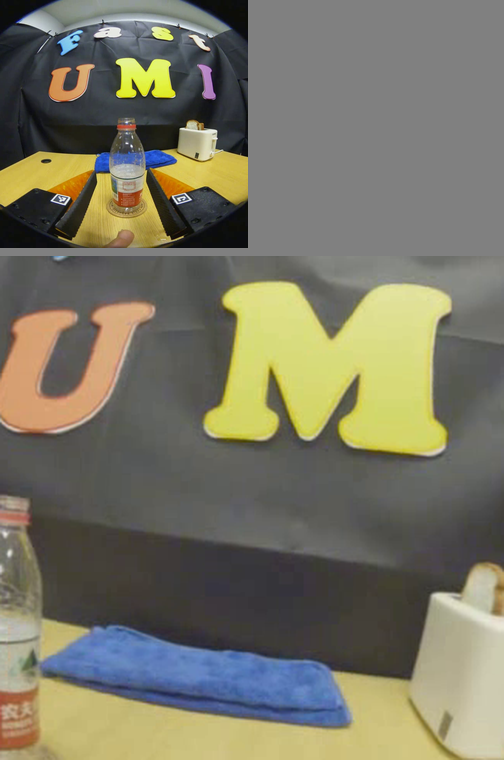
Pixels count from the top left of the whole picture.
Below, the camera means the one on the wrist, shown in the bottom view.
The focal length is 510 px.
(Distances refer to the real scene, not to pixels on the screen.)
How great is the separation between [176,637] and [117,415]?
416 millimetres

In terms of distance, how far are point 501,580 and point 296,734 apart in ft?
0.948

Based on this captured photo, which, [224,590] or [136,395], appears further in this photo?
[136,395]

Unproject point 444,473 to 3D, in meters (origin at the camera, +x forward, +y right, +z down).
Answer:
(0.625, 0.255, -0.056)

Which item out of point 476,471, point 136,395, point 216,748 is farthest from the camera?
point 136,395

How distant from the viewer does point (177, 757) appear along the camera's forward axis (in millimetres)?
376

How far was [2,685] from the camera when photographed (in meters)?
0.273

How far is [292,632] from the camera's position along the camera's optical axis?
677mm

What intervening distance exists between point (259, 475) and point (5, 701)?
1.655 ft

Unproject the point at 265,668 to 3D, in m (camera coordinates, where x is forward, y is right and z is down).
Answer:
(0.602, 0.018, 0.231)

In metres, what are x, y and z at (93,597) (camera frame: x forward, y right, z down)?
(0.754, -0.255, 0.158)

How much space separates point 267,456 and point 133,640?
352 millimetres

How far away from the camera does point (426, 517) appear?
62.7cm

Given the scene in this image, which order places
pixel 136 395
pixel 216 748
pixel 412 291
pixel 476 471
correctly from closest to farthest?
pixel 216 748
pixel 476 471
pixel 412 291
pixel 136 395

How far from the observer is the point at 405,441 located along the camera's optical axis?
649 millimetres

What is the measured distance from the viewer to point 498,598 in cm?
48.1

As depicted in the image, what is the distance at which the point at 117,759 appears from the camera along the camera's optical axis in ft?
1.173

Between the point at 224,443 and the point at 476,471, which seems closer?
the point at 476,471

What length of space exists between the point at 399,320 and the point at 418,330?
0.035m

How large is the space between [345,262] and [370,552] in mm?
543

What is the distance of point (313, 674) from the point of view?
1.952 feet

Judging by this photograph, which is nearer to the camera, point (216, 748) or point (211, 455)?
point (216, 748)

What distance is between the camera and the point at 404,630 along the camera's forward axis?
633mm
